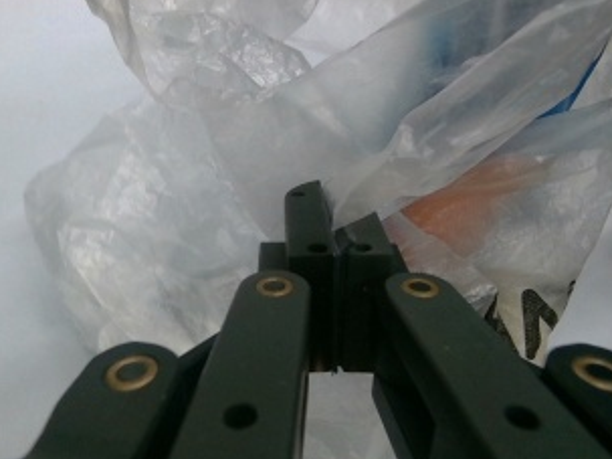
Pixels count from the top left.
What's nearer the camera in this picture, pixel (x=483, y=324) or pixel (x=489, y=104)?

Pixel (x=483, y=324)

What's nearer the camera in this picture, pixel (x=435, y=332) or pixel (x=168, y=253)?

Pixel (x=435, y=332)

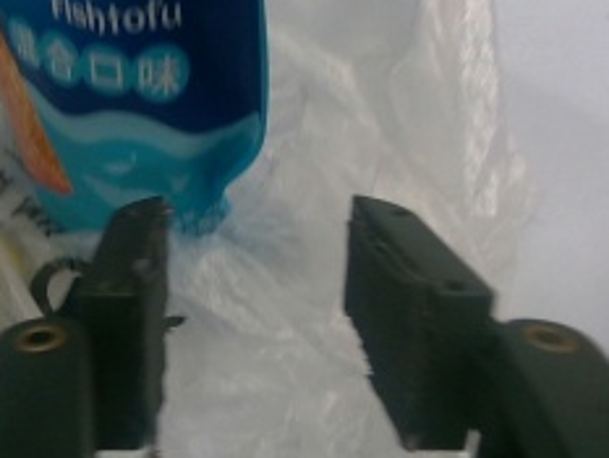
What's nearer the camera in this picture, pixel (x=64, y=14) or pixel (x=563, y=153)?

Pixel (x=64, y=14)

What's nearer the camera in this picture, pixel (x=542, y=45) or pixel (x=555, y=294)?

Pixel (x=555, y=294)

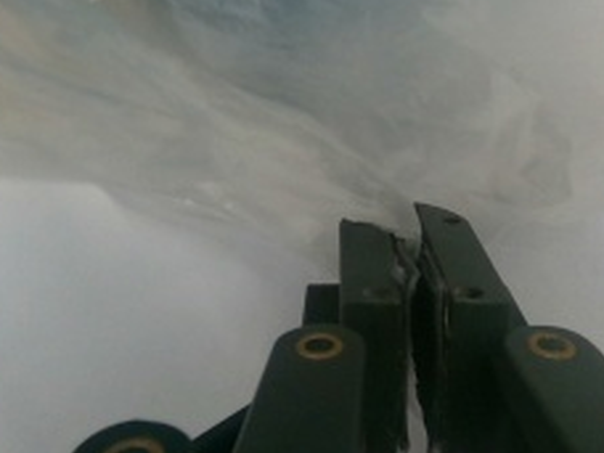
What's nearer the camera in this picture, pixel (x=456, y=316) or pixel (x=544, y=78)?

Pixel (x=456, y=316)

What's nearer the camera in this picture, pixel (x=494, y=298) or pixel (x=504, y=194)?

Pixel (x=494, y=298)

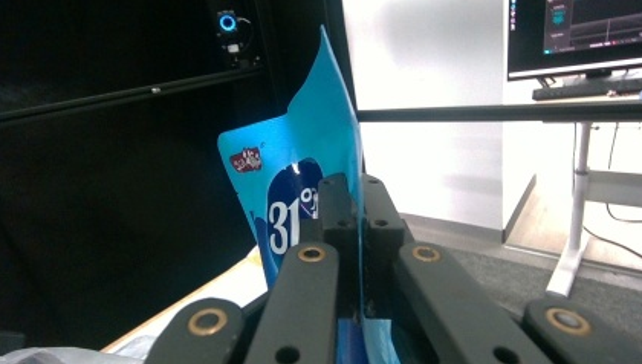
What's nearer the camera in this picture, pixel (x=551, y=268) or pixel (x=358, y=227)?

Pixel (x=358, y=227)

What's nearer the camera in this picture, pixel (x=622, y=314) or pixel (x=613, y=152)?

Pixel (x=622, y=314)

